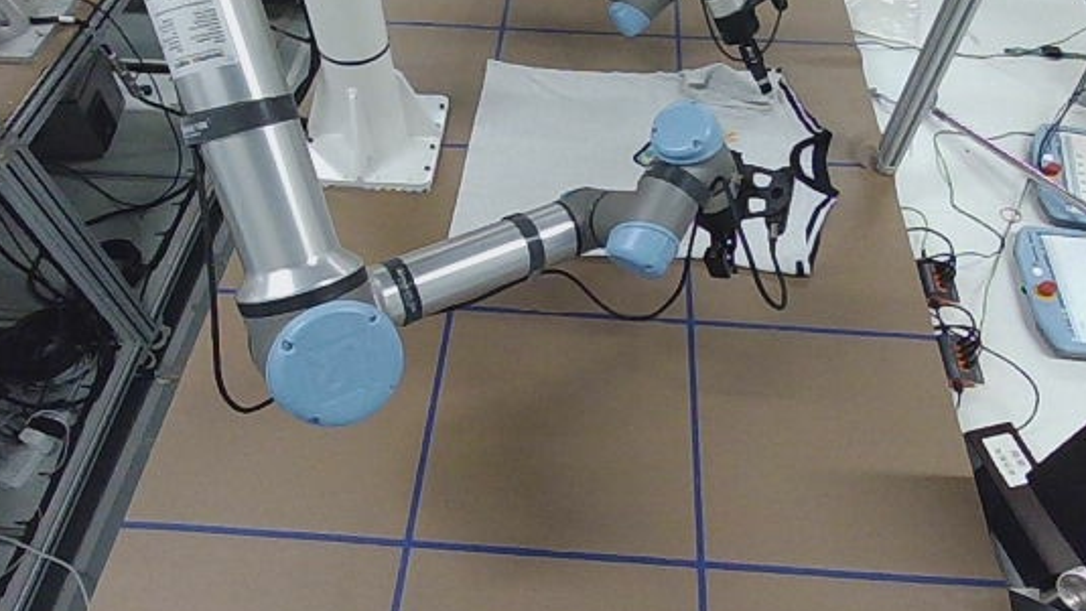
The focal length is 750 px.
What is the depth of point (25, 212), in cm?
165.5
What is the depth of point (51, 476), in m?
1.858
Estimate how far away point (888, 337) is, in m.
1.222
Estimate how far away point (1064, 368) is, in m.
1.311
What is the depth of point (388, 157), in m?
1.442
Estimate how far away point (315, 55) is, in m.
1.307
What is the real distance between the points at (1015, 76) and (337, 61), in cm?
156.7
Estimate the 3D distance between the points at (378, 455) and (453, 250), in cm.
39.2
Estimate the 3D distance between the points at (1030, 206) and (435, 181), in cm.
120.7
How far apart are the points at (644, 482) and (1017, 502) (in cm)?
55.0
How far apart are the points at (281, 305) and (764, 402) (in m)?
0.775
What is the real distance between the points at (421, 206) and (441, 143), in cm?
16.0
